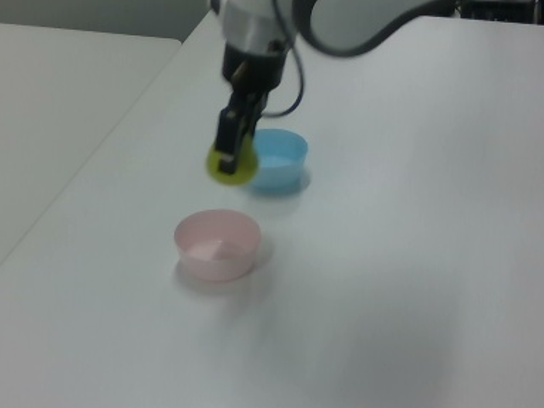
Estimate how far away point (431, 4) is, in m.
0.82
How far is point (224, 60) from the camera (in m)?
1.02
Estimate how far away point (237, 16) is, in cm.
96.4
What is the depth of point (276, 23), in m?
0.95
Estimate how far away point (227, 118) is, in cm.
101.5
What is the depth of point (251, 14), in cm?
95.1
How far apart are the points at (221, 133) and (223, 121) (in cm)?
1.8
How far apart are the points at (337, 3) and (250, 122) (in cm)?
24.7
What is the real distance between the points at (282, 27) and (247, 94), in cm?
9.5
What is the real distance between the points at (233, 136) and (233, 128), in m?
0.01
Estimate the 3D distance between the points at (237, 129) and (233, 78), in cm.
6.0
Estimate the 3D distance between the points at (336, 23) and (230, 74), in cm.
20.2
